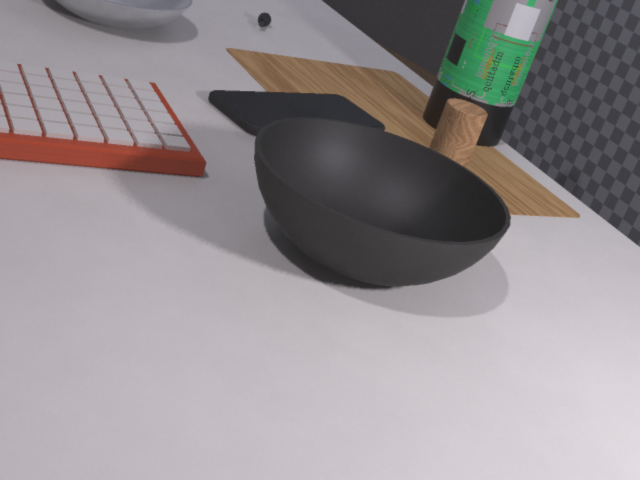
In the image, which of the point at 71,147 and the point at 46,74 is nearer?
the point at 71,147

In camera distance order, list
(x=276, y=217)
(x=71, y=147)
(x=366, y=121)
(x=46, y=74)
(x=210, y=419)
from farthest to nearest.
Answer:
(x=366, y=121)
(x=46, y=74)
(x=71, y=147)
(x=276, y=217)
(x=210, y=419)

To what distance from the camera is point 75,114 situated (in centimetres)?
60.0

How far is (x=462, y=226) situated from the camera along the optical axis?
1.961ft

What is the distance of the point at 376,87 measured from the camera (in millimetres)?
915

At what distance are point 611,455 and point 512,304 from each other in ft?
0.450

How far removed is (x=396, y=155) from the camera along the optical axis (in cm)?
63.1

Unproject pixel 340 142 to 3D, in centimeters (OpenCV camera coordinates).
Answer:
(1.4, -6.5, 62.5)

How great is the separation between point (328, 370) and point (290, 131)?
19.4cm

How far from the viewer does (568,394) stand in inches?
20.02

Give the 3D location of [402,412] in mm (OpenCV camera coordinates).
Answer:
(40, 83, 447)

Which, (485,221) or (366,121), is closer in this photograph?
(485,221)

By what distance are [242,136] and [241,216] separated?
13.4 centimetres

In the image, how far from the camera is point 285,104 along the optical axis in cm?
76.4

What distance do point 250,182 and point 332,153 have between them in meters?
0.059

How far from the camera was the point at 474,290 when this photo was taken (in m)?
0.586

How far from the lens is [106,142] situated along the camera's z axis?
1.915 ft

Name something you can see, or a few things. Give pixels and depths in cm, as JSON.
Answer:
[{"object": "bowl", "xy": [377, 197], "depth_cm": 62.8}]
